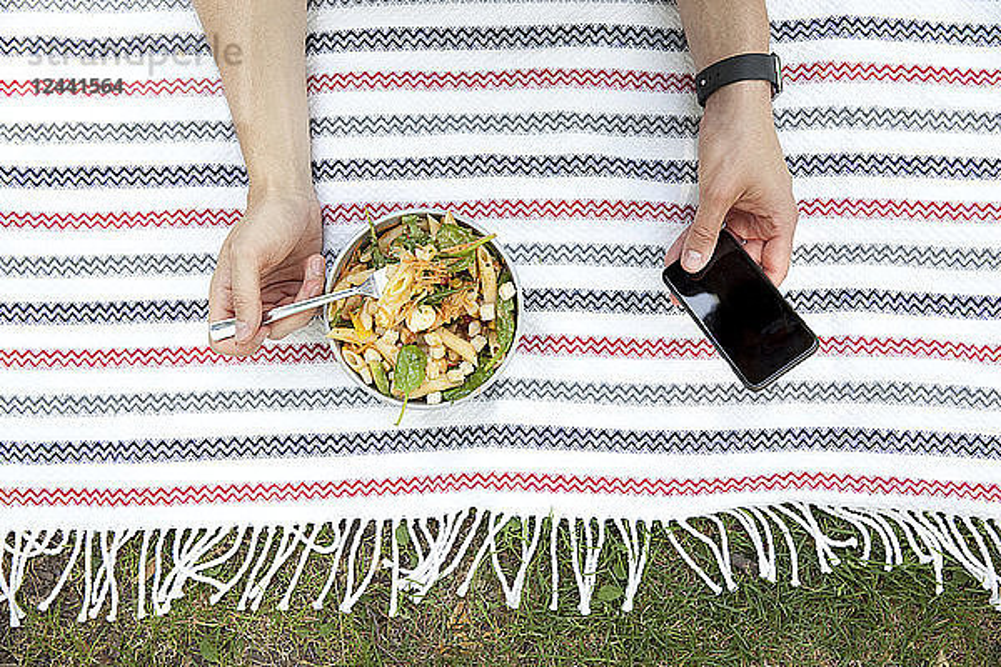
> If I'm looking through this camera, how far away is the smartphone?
The camera is 122 cm from the smartphone.
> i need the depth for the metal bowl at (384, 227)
Approximately 122 cm.
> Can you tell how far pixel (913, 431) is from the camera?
The camera is 129 cm from pixel (913, 431).
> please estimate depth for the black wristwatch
Looks like 120 cm.
